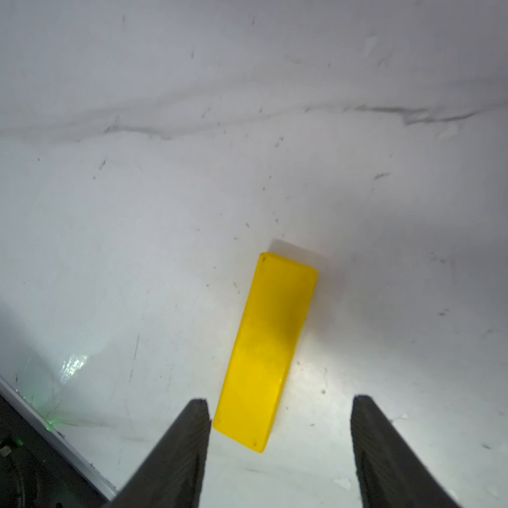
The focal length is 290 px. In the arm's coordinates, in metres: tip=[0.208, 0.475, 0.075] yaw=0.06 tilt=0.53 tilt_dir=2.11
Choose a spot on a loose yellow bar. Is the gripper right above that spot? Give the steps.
Loose yellow bar: pixel (267, 349)
Going straight down, the gripper lands at: (310, 351)
Gap right in the image ~ -0.020 m
Gap up in the image ~ 0.004 m
Image right, in the arm's axes = (cos(yaw), sin(yaw)) = (cos(0.06), sin(0.06)) = (0.998, 0.060)
Image up, in the arm's axes = (-sin(yaw), cos(yaw)) = (-0.060, 0.998)
Move = gap right * image right + gap up * image up = -0.020 * (0.998, 0.060) + 0.004 * (-0.060, 0.998) = (-0.020, 0.003) m
New position = tip + move = (0.208, 0.475) + (-0.020, 0.003) = (0.188, 0.478) m
Length of the move = sqrt((-0.020)**2 + 0.003**2) = 0.02022 m
Lined up (within 0.02 m)? 0.02022 >= 0.02, so no
